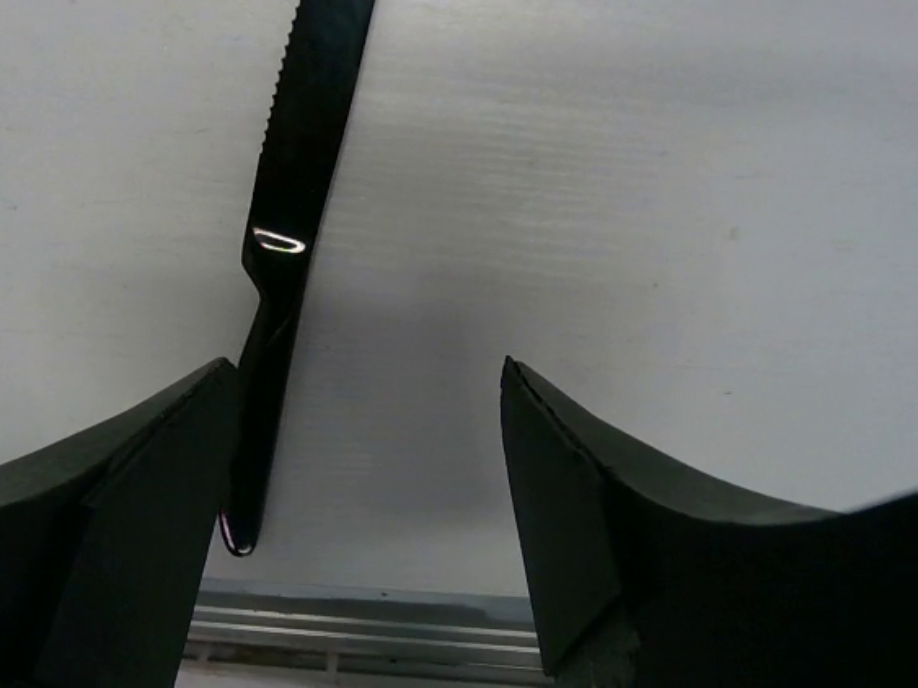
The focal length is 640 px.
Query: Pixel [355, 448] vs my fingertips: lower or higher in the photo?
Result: lower
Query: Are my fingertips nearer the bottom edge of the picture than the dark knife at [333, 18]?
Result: yes
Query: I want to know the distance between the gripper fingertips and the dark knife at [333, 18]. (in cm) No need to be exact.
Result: around 9 cm
